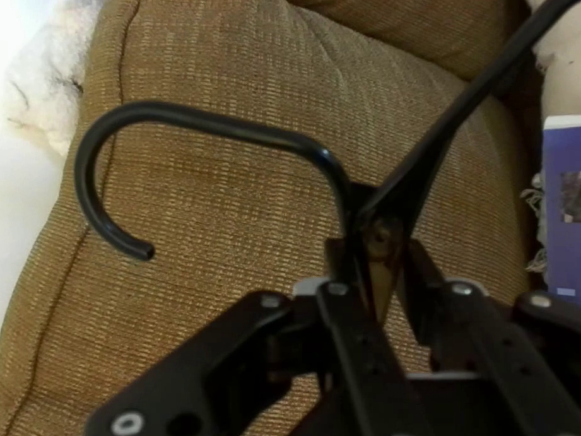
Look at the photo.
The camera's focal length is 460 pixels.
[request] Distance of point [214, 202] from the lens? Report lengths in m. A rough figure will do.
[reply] 0.31 metres.
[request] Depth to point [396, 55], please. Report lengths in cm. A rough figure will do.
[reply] 44 centimetres.
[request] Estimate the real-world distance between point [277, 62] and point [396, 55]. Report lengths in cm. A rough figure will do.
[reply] 15 centimetres.
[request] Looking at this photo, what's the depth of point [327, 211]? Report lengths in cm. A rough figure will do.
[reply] 32 centimetres.
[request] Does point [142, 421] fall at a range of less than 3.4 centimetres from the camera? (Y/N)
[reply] N.
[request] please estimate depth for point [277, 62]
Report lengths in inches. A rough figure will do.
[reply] 14 inches.
